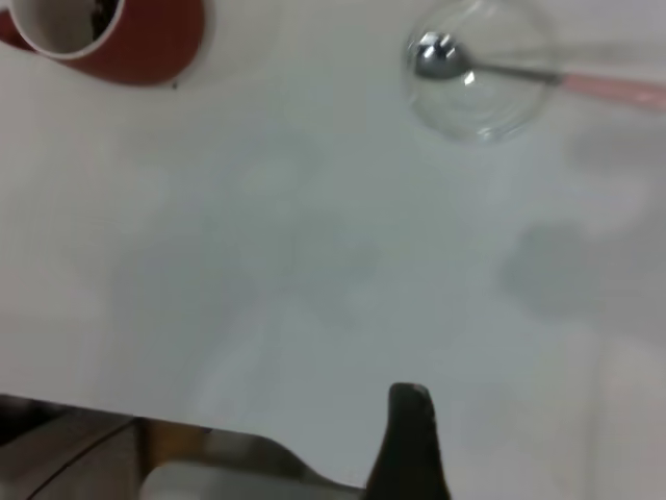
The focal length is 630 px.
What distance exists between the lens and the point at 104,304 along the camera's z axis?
47.3 cm

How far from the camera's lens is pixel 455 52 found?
379 mm

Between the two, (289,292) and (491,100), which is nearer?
(491,100)

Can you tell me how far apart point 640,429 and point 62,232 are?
0.409 metres

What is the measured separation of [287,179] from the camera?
0.417 metres

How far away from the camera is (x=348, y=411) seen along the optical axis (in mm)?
424

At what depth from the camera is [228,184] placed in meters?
0.430

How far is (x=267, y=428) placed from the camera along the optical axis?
17.48 inches

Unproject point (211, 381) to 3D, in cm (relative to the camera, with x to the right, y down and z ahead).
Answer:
(-8.3, 9.0, 45.3)

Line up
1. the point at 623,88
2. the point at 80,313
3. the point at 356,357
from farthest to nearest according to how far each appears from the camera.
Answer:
1. the point at 80,313
2. the point at 356,357
3. the point at 623,88

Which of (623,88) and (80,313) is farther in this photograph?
(80,313)

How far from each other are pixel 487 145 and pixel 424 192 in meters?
0.046

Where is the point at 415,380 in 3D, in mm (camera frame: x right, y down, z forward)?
(57, 80, 407)

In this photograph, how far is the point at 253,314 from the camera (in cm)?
43.6

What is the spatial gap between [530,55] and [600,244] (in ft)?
0.379

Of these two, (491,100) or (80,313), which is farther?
(80,313)

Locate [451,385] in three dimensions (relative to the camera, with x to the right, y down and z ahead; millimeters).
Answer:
(78, 82, 400)

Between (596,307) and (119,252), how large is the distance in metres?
0.323

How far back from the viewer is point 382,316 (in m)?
0.408

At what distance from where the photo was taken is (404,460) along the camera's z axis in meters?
0.095

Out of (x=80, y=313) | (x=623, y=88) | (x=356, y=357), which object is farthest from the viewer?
(x=80, y=313)

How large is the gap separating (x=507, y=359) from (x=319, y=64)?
0.716 ft

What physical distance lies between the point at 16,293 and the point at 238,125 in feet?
0.747
